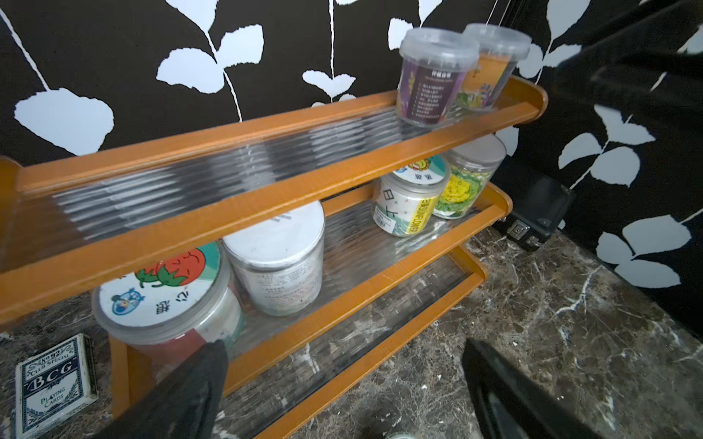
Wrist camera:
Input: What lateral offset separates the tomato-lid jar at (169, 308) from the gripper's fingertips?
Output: 0.116m left
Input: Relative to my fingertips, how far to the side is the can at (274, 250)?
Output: 0.053m left
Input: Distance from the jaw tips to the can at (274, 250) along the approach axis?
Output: 0.090m
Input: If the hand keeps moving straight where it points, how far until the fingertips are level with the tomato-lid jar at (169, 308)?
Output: 0.056m
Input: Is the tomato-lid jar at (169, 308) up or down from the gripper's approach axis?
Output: down
